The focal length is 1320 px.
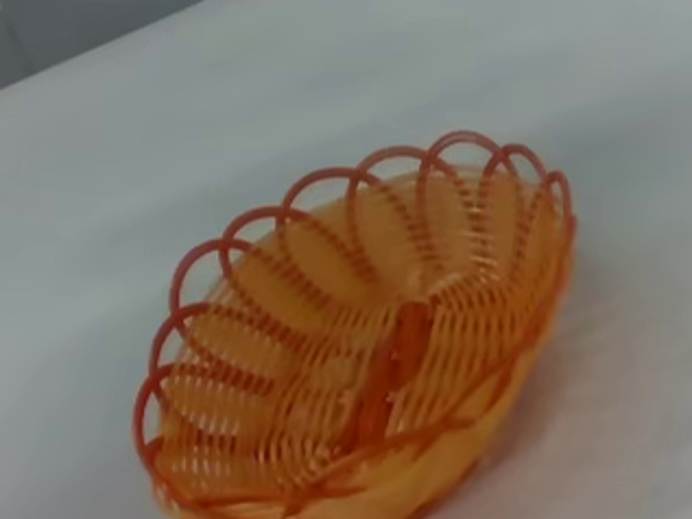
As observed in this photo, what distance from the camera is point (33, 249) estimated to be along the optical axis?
63.7 cm

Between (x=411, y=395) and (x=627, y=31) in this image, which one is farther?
(x=627, y=31)

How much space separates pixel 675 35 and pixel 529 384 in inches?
10.06

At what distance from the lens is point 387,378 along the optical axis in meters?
0.44

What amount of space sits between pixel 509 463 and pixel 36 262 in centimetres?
30.3

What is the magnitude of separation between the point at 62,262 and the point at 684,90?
29.1cm

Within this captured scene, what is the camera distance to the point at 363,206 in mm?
488

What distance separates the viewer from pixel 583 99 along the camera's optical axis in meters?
0.59

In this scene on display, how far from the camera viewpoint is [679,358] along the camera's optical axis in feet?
1.37

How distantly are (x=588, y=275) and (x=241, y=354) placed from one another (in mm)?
127

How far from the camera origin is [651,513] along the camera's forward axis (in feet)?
1.20

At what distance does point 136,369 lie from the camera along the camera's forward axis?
514 millimetres

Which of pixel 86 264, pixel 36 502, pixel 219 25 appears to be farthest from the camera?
pixel 219 25

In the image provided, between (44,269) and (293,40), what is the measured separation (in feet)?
0.76

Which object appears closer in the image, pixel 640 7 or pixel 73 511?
pixel 73 511

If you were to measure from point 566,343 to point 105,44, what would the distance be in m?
0.54

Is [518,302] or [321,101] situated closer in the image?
[518,302]

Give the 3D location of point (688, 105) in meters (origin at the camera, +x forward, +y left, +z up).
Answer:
(0.557, -0.144, 0.065)

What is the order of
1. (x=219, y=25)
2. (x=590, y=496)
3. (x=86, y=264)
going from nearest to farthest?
(x=590, y=496) → (x=86, y=264) → (x=219, y=25)

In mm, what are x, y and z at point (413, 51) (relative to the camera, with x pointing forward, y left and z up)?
(702, -36, 111)

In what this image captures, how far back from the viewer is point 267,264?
0.48 m

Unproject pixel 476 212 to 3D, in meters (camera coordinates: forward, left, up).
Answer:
(0.473, -0.047, 0.017)

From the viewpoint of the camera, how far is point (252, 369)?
1.502ft
